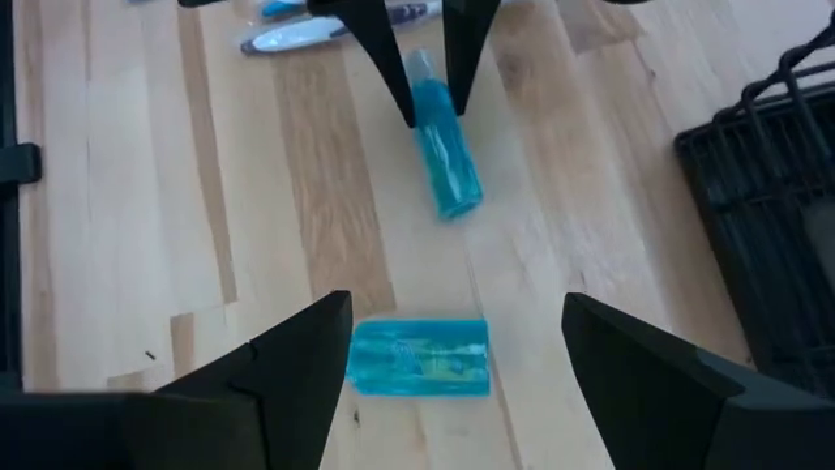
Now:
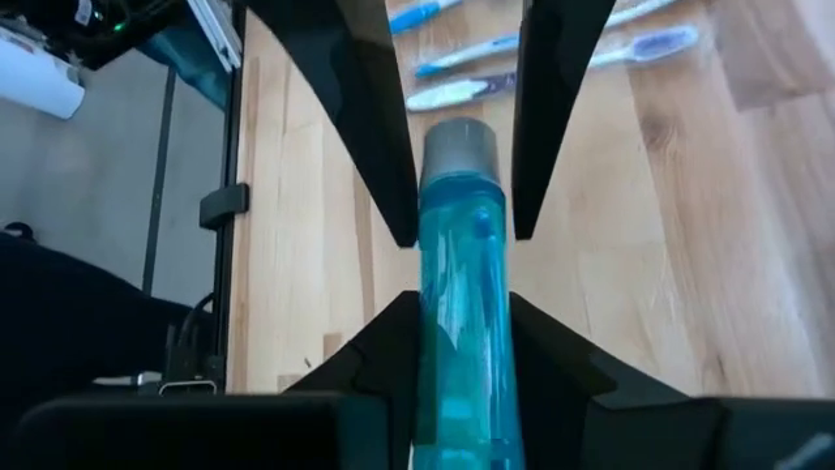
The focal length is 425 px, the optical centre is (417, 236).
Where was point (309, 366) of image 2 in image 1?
[154, 358]
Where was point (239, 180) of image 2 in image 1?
[21, 140]
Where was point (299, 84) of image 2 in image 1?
[106, 16]
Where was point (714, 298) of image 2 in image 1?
[572, 218]
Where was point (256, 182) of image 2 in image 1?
[50, 144]
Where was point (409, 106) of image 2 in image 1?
[256, 45]
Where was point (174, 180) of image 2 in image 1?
out of view
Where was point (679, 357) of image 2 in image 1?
[549, 275]
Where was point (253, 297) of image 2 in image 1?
[60, 287]
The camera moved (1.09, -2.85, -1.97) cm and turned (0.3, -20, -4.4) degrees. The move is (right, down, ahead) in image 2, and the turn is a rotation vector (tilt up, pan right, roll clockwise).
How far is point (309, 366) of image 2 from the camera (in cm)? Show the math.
In image 1: (154, 358)
Lens distortion: small
Without the rotation = (154, 358) rotated by (-0.3, 20, 4.4) degrees = (321, 331)
Disparity in y = 331 - 366 = -35 px
Pixels from centre = 331 - 236 = 95 px
Depth = (focal length * move down - pixels from centre * move ahead) / disparity = (425 * (-2.85) - 95 * (-1.97)) / (-35) = (-1211.25 - (-187.15)) / (-35) = -1024.1 / (-35) = 29.3 cm
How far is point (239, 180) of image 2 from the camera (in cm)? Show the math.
In image 1: (21, 140)
Lens distortion: small
Without the rotation = (21, 140) rotated by (-0.3, 20, 4.4) degrees = (243, 143)
Disparity in y = 143 - 180 = -37 px
Pixels from centre = 143 - 236 = -93 px
Depth = (focal length * move down - pixels from centre * move ahead) / disparity = (425 * (-2.85) - (-93) * (-1.97)) / (-37) = (-1211.25 - 183.21) / (-37) = -1394.46 / (-37) = 37.7 cm
